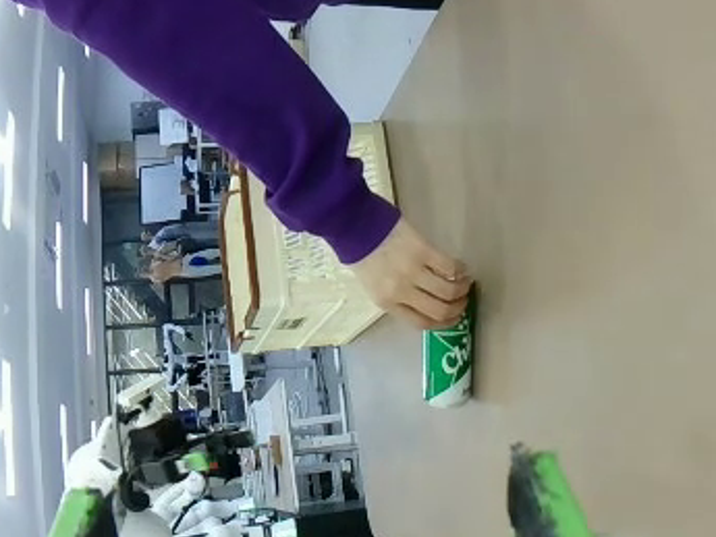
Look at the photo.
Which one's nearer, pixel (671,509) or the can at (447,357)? pixel (671,509)
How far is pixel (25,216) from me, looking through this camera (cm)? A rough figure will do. 504
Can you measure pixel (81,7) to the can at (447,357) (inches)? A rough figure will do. 20
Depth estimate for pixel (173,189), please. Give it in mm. 5366
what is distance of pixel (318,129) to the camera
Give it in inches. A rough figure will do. 25
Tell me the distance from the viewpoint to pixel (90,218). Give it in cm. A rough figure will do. 521
